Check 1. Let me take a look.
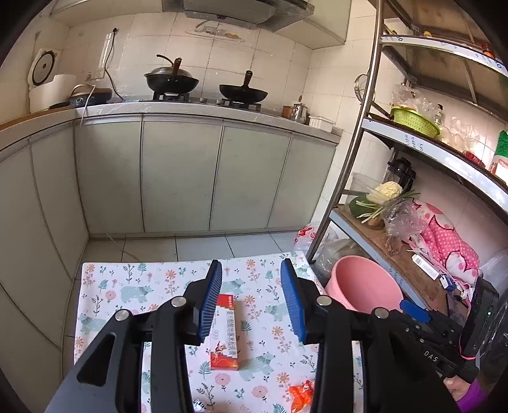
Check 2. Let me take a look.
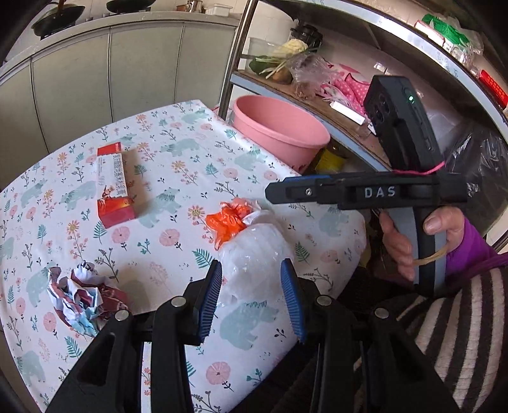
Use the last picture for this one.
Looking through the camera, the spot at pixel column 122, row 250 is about 0.17 m away.
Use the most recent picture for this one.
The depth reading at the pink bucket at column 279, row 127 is 0.50 m.
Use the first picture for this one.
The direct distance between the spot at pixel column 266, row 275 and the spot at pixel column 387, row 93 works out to 1.17 m.
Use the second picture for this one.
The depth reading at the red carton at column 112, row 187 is 0.18 m.
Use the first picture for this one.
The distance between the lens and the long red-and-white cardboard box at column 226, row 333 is 0.26 m.
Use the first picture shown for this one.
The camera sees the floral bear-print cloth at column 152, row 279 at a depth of 0.33 m.
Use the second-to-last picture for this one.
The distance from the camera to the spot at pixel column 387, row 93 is 0.76 m.
